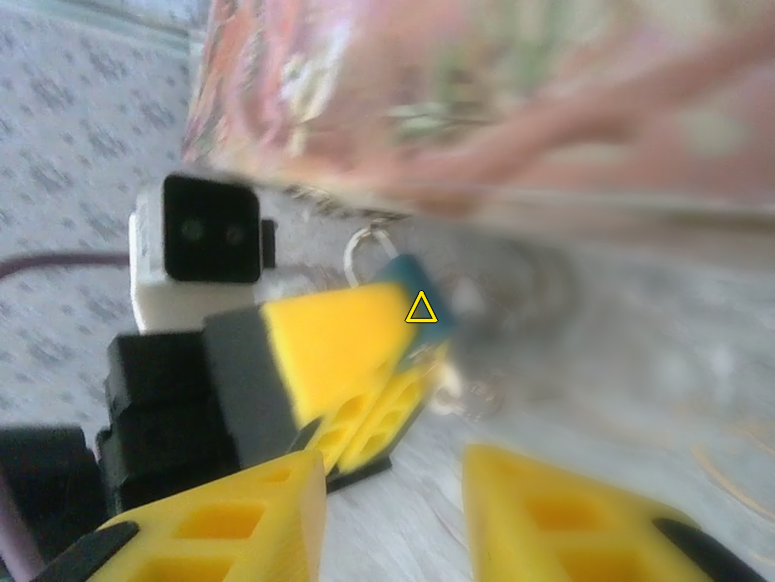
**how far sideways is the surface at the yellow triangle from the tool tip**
Estimate: 0.7 cm to the right.

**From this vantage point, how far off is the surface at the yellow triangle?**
The camera is 12.4 cm from the surface at the yellow triangle.

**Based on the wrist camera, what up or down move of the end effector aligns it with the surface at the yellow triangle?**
Should be 1.5 cm up.

